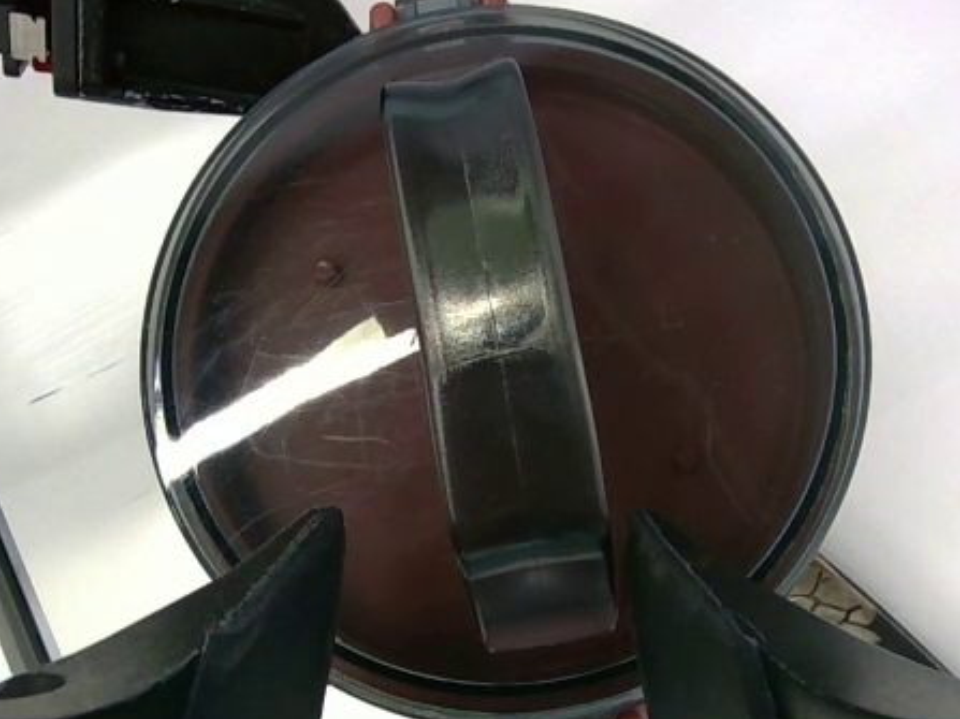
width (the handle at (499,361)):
0.02 meters.
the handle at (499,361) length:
0.09 meters.
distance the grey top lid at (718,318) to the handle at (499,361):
0.05 meters.
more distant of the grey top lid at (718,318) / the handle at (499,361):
The grey top lid.
